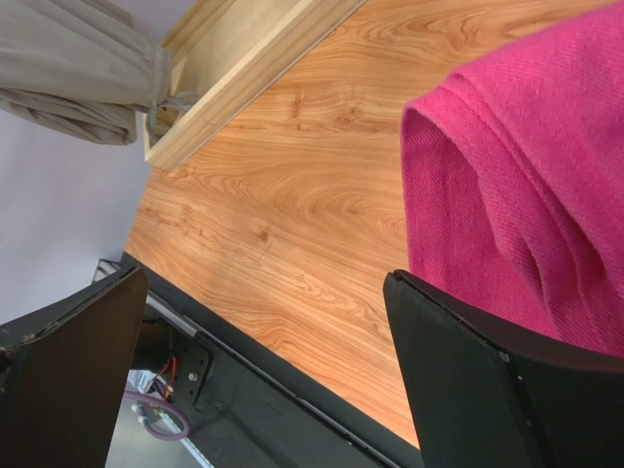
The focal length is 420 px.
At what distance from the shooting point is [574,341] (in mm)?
168

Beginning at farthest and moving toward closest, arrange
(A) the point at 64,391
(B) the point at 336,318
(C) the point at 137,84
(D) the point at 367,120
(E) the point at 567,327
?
(C) the point at 137,84 > (D) the point at 367,120 > (B) the point at 336,318 > (E) the point at 567,327 > (A) the point at 64,391

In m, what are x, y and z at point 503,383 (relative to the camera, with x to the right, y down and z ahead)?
(0.034, 0.027, 0.079)

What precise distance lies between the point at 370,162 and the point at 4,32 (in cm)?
45.8

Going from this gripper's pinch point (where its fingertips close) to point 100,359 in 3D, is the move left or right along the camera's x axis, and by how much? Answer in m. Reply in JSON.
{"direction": "left", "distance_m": 0.039}

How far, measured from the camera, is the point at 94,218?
0.76 metres

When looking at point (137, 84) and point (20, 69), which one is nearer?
point (20, 69)

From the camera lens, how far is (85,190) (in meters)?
0.73

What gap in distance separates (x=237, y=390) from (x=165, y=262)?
0.26 metres

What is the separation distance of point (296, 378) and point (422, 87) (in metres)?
0.32

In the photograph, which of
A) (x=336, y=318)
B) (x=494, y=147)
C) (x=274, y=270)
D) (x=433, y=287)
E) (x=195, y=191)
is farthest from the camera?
(x=195, y=191)

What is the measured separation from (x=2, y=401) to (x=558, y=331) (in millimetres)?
179

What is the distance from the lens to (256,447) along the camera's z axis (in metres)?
0.44

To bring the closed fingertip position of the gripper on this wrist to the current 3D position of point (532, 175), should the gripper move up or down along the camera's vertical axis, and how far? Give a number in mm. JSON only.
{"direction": "up", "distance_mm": 36}

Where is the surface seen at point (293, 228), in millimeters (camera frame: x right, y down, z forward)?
(-23, -6, 486)

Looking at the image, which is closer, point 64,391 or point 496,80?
point 64,391

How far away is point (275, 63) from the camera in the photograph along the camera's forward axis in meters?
0.55

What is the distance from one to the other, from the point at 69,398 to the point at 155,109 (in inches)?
23.53

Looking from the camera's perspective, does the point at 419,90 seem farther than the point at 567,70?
Yes

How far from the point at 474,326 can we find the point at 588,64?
0.313 ft

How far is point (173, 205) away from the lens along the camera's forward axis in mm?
665

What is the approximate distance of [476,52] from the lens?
39.8cm

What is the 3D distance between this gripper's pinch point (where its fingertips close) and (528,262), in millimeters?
94

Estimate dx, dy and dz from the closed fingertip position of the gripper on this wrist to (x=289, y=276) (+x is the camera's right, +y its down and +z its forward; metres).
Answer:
(-0.009, 0.031, 0.324)

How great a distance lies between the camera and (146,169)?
811 millimetres

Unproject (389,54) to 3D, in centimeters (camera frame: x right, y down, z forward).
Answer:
(8.2, -19.4, 46.1)

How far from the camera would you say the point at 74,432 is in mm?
92
